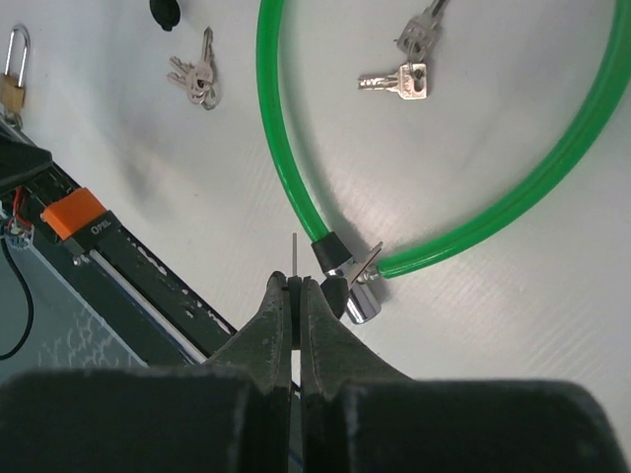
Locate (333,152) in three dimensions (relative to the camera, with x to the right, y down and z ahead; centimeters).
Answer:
(1.1, -5.1, 26.0)

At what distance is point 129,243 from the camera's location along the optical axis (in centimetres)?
38.7

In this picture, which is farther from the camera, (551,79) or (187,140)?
(187,140)

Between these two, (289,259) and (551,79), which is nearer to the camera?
(551,79)

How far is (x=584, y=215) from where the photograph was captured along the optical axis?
0.669ft

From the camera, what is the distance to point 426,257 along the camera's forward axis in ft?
0.781

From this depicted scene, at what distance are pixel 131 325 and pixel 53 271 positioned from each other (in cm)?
13.3

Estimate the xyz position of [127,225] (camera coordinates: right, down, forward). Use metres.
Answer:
(-0.173, -0.010, 0.385)

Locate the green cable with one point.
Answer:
[267,90]

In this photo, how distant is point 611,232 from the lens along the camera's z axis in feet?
0.659

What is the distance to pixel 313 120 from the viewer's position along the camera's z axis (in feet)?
0.854

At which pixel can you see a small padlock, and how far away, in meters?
(10, 91), 0.400 meters

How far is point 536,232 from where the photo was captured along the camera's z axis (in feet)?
0.709

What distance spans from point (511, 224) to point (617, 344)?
78 mm

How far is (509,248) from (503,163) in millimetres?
45

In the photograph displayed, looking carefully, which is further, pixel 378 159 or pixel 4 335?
pixel 4 335

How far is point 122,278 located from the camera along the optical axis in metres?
0.411

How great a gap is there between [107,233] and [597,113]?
329mm

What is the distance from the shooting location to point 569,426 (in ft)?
0.106
